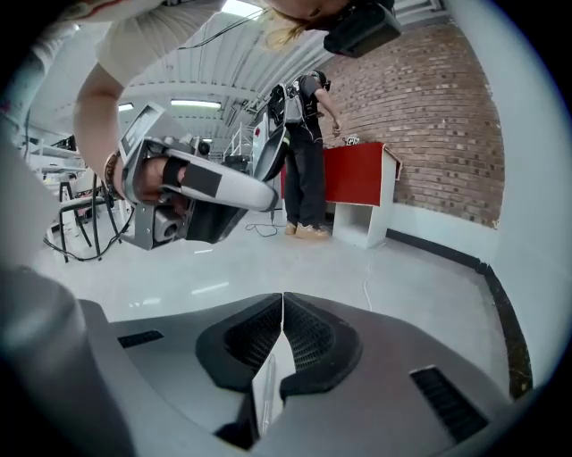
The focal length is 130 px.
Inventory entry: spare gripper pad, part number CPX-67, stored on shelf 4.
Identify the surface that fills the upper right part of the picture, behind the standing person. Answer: It is a brick wall.
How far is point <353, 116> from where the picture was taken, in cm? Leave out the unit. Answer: 123.0
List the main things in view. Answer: Two people, a hand-held gripper device, a red and white cabinet, a brick wall, ceiling lights, a stool and a shiny floor.
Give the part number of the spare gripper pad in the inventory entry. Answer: The part number is CPX-67.
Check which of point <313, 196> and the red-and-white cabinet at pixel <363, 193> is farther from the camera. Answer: point <313, 196>
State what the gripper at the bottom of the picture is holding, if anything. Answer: Nothing that can be clearly seen.
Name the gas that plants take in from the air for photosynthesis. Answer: Plants take in carbon dioxide for photosynthesis.
